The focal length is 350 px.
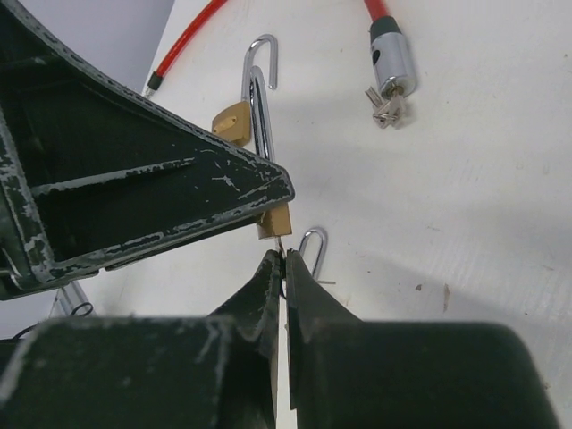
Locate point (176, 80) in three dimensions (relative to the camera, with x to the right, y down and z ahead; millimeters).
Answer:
(-169, -208, 527)

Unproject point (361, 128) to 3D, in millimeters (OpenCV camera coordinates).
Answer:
(56, -68, 264)

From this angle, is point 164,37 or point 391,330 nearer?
point 391,330

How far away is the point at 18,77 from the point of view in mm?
101

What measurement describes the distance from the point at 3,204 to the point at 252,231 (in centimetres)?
23.9

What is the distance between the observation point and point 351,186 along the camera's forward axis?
0.844ft

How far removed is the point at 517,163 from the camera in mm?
186

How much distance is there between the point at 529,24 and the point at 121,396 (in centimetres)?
26.1

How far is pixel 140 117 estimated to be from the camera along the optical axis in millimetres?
115

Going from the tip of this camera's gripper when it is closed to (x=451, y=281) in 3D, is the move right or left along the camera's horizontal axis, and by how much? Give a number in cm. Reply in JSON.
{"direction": "right", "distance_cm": 9.4}

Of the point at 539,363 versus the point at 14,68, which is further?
the point at 539,363

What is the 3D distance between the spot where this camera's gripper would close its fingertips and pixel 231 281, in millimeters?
189

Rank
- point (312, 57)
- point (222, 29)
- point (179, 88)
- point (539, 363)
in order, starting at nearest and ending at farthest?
point (539, 363)
point (312, 57)
point (222, 29)
point (179, 88)

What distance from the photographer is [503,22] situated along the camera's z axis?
0.685 ft

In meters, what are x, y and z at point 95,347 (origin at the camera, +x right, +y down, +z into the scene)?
(-0.018, 0.012, 0.033)

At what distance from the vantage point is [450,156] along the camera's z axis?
0.696ft

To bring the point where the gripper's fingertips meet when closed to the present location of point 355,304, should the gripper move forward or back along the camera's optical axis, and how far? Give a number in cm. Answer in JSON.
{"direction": "forward", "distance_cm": 8.3}

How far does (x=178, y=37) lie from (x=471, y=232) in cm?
56.1

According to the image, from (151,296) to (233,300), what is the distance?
37.0 cm

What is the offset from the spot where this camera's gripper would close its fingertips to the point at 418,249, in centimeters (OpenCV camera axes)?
(8.2, 0.2, 6.2)

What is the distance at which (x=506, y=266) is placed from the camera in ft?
0.58

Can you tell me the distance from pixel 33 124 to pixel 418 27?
25.1cm

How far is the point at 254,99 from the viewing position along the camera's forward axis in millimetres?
141

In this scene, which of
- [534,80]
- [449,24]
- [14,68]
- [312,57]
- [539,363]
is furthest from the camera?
[312,57]

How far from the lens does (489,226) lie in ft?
0.62

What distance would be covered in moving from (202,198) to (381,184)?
6.14 inches

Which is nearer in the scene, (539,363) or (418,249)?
(539,363)
